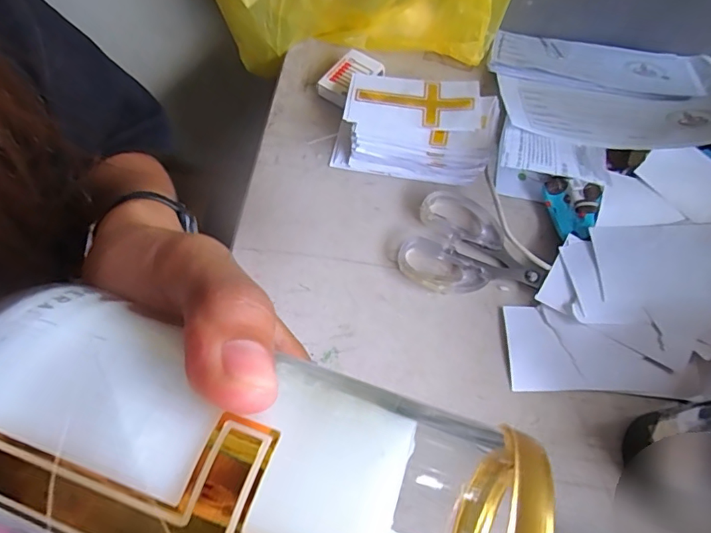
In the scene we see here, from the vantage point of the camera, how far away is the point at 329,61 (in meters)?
0.45

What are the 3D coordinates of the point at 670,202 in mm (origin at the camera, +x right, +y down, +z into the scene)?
(239, -49, 364)

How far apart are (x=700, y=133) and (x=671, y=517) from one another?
0.28m

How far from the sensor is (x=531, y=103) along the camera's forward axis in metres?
0.41

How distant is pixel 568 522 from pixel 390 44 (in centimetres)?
41.1

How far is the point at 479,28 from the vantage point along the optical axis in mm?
429

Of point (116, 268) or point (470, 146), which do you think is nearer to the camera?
point (116, 268)

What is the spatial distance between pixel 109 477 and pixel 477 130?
1.121ft

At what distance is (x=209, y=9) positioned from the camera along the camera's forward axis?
1.950ft

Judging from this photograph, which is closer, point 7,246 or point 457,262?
point 7,246

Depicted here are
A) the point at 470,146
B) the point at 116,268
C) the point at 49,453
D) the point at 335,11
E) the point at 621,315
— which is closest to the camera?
the point at 49,453

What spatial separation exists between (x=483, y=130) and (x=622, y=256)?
13.8cm

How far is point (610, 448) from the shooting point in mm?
309

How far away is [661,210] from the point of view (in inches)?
14.19

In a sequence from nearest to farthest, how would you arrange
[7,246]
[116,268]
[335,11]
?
[116,268] < [7,246] < [335,11]

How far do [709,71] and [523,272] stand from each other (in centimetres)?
29.7

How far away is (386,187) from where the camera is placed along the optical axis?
0.39 meters

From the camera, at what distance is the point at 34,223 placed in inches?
7.29

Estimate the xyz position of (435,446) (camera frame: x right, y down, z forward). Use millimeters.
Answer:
(21, 48, 127)

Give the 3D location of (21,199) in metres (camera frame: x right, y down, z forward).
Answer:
(-0.126, -0.025, 0.180)

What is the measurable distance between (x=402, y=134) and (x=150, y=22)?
418 mm

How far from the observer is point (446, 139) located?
373mm
